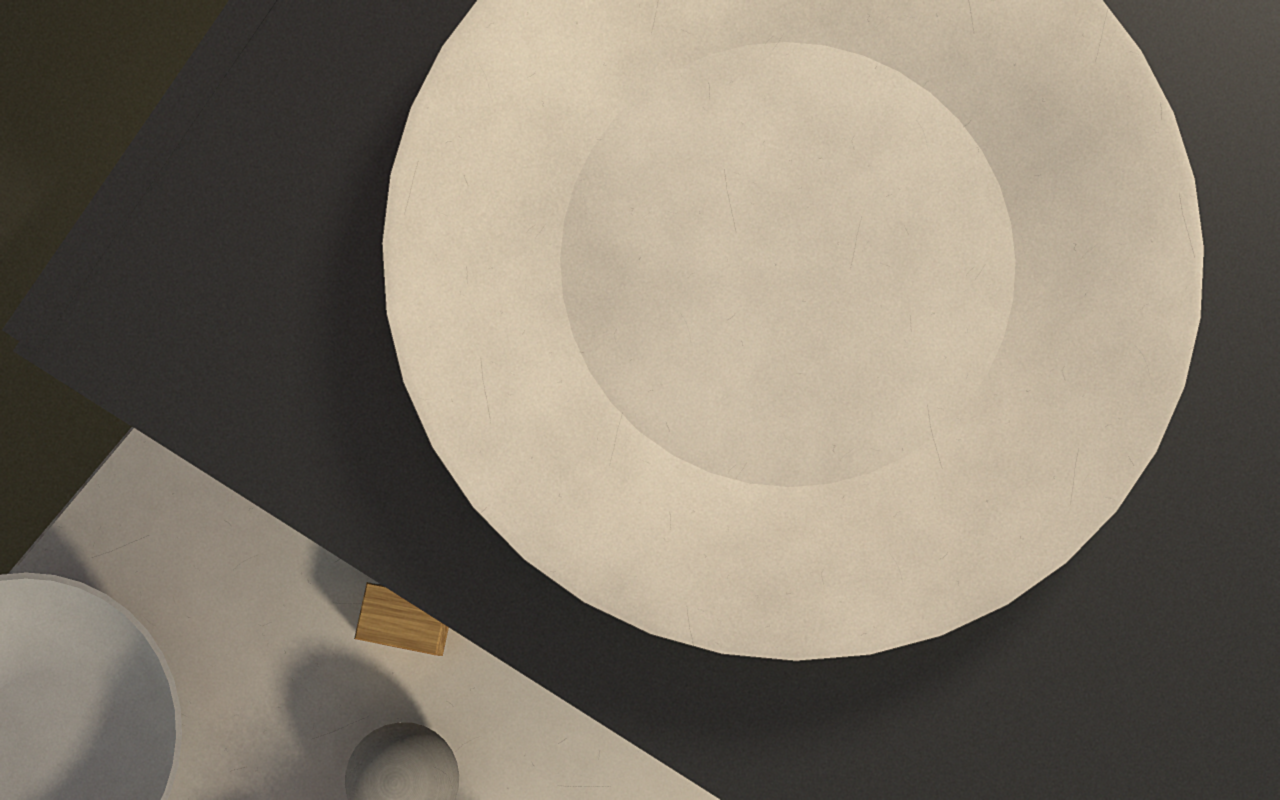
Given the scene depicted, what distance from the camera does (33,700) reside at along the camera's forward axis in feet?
3.01

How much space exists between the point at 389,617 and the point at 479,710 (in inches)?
2.81

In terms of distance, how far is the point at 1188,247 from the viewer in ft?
1.69

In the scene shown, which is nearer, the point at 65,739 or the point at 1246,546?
the point at 1246,546

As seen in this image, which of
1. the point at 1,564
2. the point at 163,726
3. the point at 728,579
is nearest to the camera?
the point at 728,579

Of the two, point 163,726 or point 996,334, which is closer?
point 996,334

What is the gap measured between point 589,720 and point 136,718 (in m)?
0.23

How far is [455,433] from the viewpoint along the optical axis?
0.51 meters

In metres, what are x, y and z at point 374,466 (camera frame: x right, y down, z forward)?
(-0.079, 0.020, 0.527)

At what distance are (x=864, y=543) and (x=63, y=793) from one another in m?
0.56

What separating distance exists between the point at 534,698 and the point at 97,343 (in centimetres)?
44.0

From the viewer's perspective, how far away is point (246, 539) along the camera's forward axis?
3.068 feet

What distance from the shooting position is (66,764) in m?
0.91

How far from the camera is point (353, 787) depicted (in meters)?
0.87

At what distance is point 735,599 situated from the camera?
50.4cm

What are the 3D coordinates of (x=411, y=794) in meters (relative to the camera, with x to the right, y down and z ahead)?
(-0.111, 0.191, 0.861)

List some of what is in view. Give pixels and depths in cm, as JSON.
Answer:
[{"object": "plate", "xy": [793, 301], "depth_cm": 53.0}]

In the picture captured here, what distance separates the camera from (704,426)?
20.64 inches
